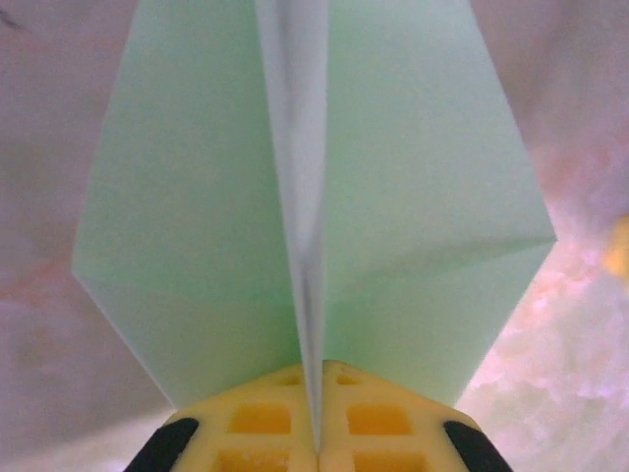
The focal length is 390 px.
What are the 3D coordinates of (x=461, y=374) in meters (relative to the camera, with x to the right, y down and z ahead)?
(0.047, 0.044, 0.122)

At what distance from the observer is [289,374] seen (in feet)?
0.27

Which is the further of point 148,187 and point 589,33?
point 589,33

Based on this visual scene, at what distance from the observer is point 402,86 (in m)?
0.10

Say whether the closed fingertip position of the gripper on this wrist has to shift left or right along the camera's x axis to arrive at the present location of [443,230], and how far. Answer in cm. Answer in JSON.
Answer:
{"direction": "right", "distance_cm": 3.3}

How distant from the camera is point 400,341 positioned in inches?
4.00

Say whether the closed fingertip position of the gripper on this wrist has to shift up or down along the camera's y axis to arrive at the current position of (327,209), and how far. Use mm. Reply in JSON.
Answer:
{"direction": "up", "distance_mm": 36}

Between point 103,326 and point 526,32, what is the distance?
13.7 centimetres

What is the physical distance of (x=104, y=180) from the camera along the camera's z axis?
0.08 meters

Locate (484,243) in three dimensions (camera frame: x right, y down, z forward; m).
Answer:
(0.047, 0.002, 0.107)

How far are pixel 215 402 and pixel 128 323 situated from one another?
30 mm

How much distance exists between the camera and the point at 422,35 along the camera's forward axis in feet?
0.32

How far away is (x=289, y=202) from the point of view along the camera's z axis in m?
0.09

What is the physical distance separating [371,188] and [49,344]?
8.2 centimetres

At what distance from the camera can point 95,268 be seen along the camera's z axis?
0.268 ft

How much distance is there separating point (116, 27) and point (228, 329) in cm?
6.8

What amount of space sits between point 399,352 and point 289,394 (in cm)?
4.0

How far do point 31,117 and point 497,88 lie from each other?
0.11 meters

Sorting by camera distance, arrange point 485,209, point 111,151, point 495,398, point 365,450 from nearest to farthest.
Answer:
point 365,450
point 111,151
point 485,209
point 495,398

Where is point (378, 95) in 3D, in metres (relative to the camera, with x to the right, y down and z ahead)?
(0.016, -0.034, 0.094)

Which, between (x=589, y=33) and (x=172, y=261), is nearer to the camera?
(x=172, y=261)

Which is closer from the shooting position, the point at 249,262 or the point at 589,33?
the point at 249,262

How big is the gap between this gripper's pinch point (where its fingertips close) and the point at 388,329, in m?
0.02

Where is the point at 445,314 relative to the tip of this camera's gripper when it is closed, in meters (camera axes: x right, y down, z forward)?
(0.035, -0.008, 0.012)

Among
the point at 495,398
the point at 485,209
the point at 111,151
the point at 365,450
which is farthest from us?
the point at 495,398

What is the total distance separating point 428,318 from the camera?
0.10 metres

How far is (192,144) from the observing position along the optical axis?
0.08 m
